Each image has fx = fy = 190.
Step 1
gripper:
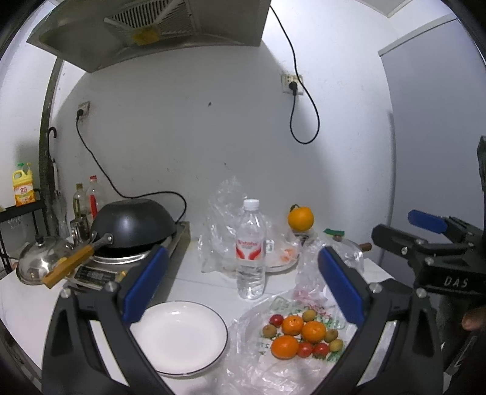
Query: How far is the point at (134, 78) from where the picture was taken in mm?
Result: 606 mm
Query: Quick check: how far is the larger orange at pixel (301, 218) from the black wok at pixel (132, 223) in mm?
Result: 532 mm
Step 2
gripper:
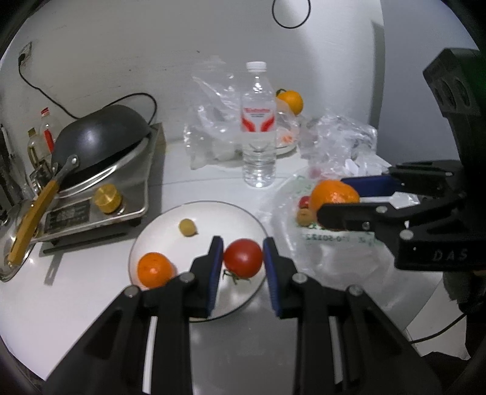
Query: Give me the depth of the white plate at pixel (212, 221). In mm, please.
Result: 268 mm
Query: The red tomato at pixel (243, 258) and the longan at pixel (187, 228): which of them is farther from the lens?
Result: the longan
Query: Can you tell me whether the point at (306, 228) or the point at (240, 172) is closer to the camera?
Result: the point at (306, 228)
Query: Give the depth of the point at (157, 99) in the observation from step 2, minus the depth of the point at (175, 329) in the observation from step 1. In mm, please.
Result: 234 mm
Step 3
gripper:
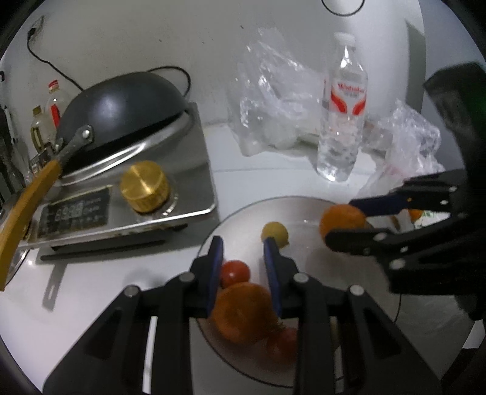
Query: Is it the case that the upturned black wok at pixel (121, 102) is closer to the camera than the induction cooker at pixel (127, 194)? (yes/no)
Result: no
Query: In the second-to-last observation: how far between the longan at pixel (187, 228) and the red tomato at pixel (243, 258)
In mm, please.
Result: 153 mm
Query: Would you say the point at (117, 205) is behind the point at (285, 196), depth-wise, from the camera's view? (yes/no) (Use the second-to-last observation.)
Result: no
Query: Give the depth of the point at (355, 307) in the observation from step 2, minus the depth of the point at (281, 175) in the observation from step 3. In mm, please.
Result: -234 mm
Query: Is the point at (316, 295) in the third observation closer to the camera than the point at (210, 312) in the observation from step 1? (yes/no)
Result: yes
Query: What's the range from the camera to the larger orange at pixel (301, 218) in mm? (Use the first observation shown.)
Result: 616 mm
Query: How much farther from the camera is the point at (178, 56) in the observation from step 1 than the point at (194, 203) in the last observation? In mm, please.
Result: 458 mm
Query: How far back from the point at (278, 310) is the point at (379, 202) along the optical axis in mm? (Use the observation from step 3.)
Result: 62 mm
